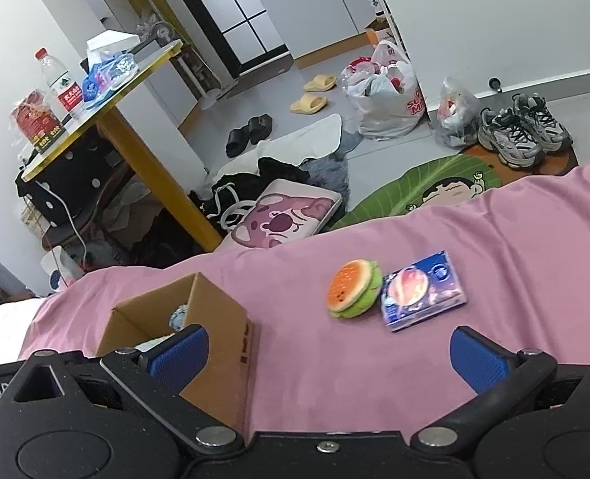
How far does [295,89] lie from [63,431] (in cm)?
214.2

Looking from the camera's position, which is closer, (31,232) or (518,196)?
(518,196)

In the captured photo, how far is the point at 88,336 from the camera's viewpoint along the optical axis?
20.92 inches

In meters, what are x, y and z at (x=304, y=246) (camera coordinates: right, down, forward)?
(0.010, 0.008, 0.419)

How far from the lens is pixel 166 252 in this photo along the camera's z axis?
1.202m

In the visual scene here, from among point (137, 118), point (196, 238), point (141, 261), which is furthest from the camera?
point (137, 118)

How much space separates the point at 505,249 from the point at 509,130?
76.4cm

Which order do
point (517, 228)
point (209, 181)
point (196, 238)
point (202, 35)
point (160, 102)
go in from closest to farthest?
1. point (517, 228)
2. point (196, 238)
3. point (209, 181)
4. point (160, 102)
5. point (202, 35)

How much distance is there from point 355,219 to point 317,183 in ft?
0.847

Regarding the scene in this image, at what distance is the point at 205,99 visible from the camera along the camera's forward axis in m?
2.655

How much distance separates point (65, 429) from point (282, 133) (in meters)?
1.697

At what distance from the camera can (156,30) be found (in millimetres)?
2298

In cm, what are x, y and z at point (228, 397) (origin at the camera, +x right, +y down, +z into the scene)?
(-5.7, 13.0, 29.1)

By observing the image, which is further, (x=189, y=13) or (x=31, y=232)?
(x=189, y=13)

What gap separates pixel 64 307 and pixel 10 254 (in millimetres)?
1021

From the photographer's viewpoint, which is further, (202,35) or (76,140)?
(202,35)

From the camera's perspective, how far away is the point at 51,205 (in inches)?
44.64

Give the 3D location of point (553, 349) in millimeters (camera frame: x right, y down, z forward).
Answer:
(173, 76, 203)

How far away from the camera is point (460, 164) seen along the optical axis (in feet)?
3.218

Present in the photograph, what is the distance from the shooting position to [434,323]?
27.8cm

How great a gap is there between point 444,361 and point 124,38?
783 mm

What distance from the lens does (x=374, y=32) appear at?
1393 mm

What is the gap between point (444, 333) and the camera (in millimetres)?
268
